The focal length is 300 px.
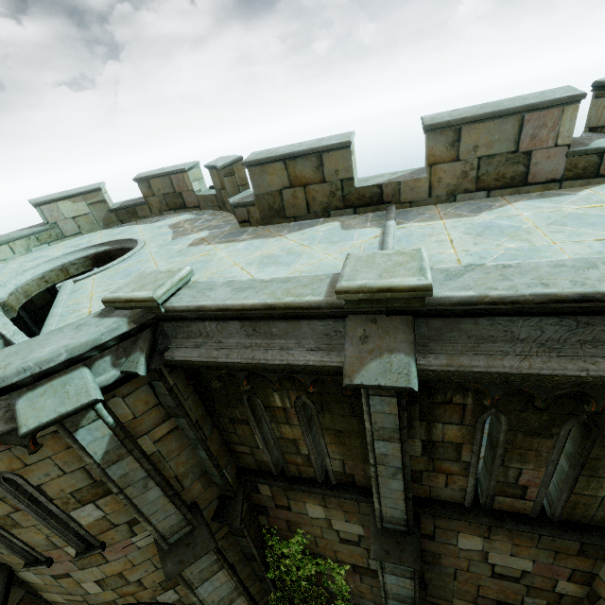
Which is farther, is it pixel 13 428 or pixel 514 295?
pixel 13 428

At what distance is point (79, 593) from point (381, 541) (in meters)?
6.42

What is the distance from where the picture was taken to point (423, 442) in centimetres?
476

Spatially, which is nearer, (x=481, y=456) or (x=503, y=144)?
(x=503, y=144)

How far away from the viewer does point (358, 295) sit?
3.20 meters

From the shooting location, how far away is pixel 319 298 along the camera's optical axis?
139 inches

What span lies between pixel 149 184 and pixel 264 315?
970 cm

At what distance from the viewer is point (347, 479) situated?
5.93 metres

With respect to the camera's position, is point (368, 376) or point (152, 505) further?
point (152, 505)

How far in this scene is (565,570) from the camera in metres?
5.39

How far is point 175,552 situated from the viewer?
19.6 ft

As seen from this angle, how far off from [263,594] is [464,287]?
10.2 m

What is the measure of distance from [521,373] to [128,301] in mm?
4921

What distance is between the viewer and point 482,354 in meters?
3.39

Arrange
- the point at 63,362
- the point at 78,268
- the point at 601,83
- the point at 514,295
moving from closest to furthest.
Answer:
the point at 514,295
the point at 63,362
the point at 601,83
the point at 78,268

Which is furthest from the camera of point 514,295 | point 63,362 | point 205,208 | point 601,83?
point 205,208

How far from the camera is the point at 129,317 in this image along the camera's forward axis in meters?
4.19

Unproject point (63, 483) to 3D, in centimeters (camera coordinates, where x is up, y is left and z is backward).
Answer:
(-294, 387, -491)

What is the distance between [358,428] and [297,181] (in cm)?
508

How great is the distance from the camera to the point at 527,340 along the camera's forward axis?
3.26 meters

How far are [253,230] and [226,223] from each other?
153 cm

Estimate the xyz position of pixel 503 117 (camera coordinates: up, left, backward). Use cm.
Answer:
(312, -340, -511)

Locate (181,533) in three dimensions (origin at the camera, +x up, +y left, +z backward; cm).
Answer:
(-464, 242, -607)
